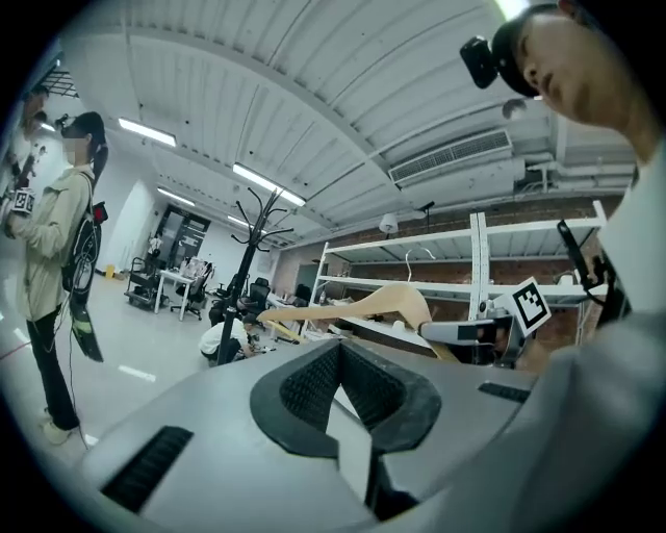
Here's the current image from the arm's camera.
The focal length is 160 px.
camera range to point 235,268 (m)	5.16
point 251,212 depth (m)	4.24
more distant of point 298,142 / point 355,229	point 355,229
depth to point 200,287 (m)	2.51
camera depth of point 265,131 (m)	1.56
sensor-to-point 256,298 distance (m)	3.55
